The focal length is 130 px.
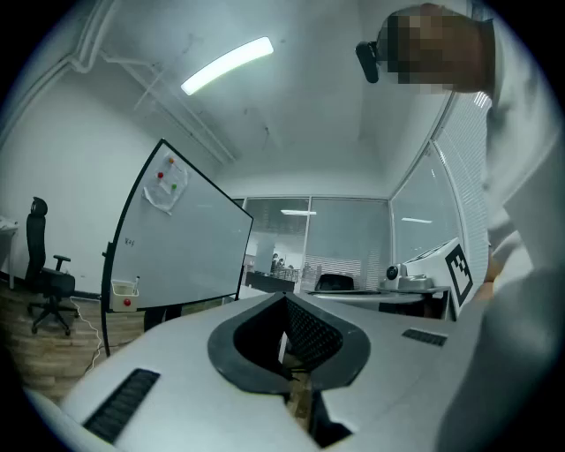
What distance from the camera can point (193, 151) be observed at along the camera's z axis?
2.35m

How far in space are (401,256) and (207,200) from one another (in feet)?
7.13

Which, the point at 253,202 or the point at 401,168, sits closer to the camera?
the point at 401,168

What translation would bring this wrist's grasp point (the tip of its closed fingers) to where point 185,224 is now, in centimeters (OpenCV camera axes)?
(-61.0, -6.6, 62.2)

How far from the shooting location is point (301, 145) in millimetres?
2488

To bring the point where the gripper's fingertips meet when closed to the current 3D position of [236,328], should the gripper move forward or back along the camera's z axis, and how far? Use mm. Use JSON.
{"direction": "back", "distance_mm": 54}

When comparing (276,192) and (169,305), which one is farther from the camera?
(276,192)

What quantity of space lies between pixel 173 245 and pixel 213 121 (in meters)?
2.80

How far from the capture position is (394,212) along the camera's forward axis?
5.200ft

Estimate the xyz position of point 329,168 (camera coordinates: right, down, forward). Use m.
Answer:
(0.840, -1.033, 2.162)

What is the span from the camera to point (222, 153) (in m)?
2.83

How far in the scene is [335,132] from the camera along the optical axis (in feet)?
6.89

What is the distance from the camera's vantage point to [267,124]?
216.6 cm

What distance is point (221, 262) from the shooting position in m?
1.09

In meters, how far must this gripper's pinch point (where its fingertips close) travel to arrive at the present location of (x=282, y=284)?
1.96

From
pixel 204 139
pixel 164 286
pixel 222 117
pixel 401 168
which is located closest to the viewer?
pixel 164 286

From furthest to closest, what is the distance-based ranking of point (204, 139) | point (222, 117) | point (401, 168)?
point (204, 139) > point (222, 117) > point (401, 168)

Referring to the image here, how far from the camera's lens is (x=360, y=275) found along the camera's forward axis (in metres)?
1.60

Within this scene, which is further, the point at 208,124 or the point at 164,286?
the point at 208,124

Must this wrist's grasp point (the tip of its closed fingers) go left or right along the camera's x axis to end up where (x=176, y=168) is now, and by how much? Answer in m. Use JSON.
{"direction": "left", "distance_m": 0.616}

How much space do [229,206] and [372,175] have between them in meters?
2.22

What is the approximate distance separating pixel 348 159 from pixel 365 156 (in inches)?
13.48

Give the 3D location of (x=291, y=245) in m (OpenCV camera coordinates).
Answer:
(0.149, 0.292, 2.009)

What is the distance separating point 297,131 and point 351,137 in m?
1.06

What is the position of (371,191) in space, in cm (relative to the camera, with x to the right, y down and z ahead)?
(140.9, -56.4, 184.2)

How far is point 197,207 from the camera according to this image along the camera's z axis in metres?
0.81

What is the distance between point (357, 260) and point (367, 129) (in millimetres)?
2316
